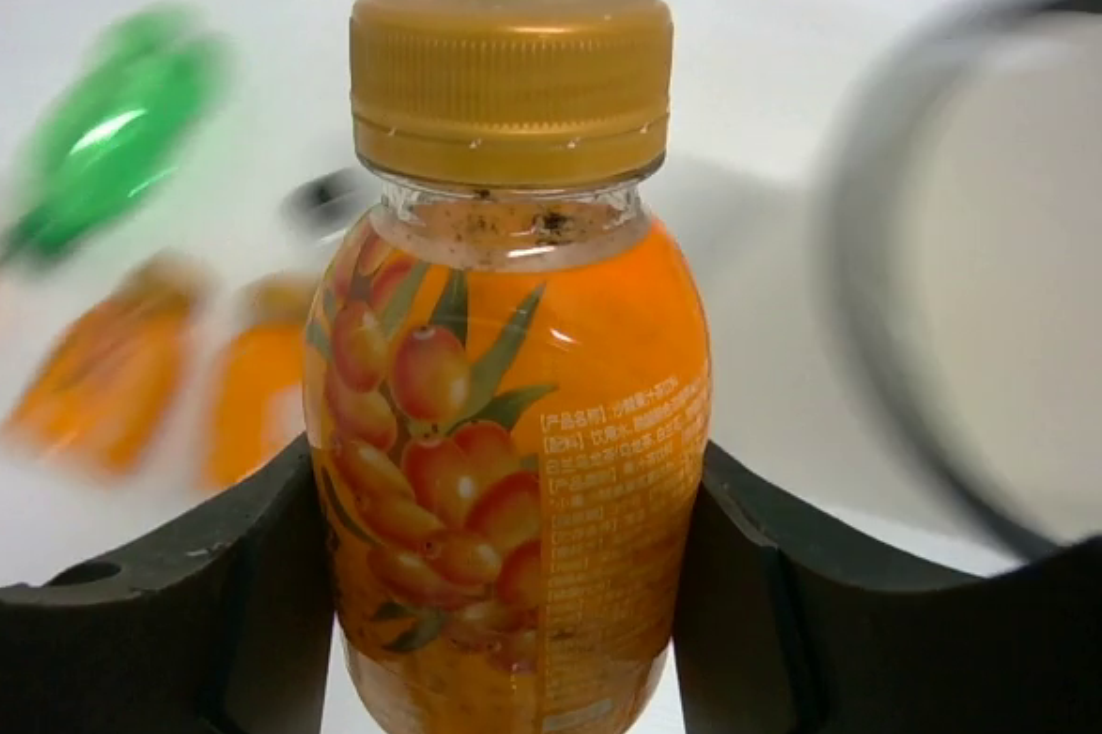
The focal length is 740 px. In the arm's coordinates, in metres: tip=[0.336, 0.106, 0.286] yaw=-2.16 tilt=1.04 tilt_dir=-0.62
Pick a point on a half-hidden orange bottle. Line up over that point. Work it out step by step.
Half-hidden orange bottle: pixel (507, 361)
Spot straight below the gripper: (500, 430)
Gap right in the picture ≈ -0.002 m
Gap up in the picture ≈ 0.005 m
Picture right, in the arm's axes = (cos(yaw), sin(yaw)) = (cos(-2.16), sin(-2.16)) = (-0.556, -0.831)
Picture up, in the arm's axes = (-sin(yaw), cos(yaw)) = (0.831, -0.556)
Move = gap right · picture right + gap up · picture up = -0.002 · (-0.556, -0.831) + 0.005 · (0.831, -0.556) = (0.005, -0.001) m
New position = tip + move = (0.336, 0.106) + (0.005, -0.001) = (0.341, 0.105) m
Length of the move = √(0.005² + (-0.001)²) = 0.005 m
Lined up before the move (within 0.02 m)? 0.005 < 0.02, so yes
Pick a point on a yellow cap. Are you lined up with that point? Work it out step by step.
Yellow cap: pixel (487, 83)
Spot straight below the gripper: (500, 430)
Gap right in the picture ≈ -0.005 m
Gap up in the picture ≈ 0.033 m
Picture right, in the arm's axes = (cos(yaw), sin(yaw)) = (cos(-2.16), sin(-2.16)) = (-0.556, -0.831)
Picture up, in the arm's axes = (-sin(yaw), cos(yaw)) = (0.831, -0.556)
Move = gap right · picture right + gap up · picture up = -0.005 · (-0.556, -0.831) + 0.033 · (0.831, -0.556) = (0.030, -0.014) m
New position = tip + move = (0.336, 0.106) + (0.030, -0.014) = (0.366, 0.092) m
Length of the move = √(0.030² + (-0.014)²) = 0.033 m
Lined up (within 0.02 m)? 0.033 ≥ 0.02, so no
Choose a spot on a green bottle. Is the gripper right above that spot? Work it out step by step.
Green bottle: pixel (102, 145)
Spot straight below the gripper: (500, 430)
Gap right in the picture ≈ -0.217 m
Gap up in the picture ≈ 0.176 m
Picture right, in the arm's axes = (cos(yaw), sin(yaw)) = (cos(-2.16), sin(-2.16)) = (-0.556, -0.831)
Picture up, in the arm's axes = (-sin(yaw), cos(yaw)) = (0.831, -0.556)
Move = gap right · picture right + gap up · picture up = -0.217 · (-0.556, -0.831) + 0.176 · (0.831, -0.556) = (0.267, 0.082) m
New position = tip + move = (0.336, 0.106) + (0.267, 0.082) = (0.603, 0.188) m
Length of the move = √(0.267² + 0.082²) = 0.279 m
Lined up (within 0.02 m)? 0.279 ≥ 0.02, so no
